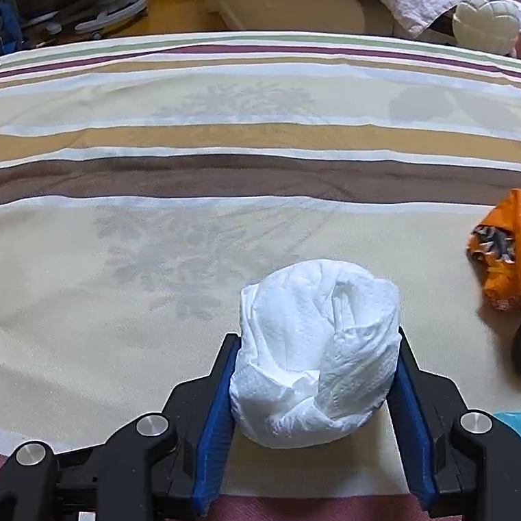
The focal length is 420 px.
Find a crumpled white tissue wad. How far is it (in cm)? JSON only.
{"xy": [307, 377], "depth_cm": 9.1}
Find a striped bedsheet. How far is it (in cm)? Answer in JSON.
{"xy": [102, 206], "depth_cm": 17.6}
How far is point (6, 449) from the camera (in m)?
0.10
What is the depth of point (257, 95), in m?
0.24
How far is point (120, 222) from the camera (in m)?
0.17
